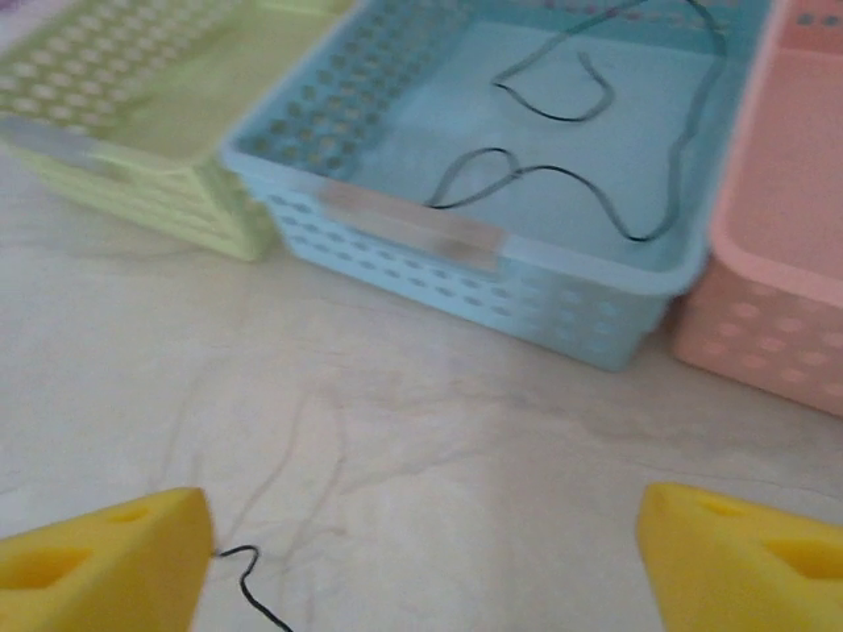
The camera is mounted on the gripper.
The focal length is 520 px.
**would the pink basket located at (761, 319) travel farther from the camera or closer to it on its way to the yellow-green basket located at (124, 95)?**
Farther.

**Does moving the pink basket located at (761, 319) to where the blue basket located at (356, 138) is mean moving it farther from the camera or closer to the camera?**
Farther.

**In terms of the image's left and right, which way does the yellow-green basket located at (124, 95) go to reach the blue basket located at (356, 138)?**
Right.

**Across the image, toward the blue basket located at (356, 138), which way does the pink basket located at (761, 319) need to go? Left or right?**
Left.

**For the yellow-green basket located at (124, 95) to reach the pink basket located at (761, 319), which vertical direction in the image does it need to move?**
Down.

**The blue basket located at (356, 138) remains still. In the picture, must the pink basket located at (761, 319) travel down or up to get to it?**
Up.

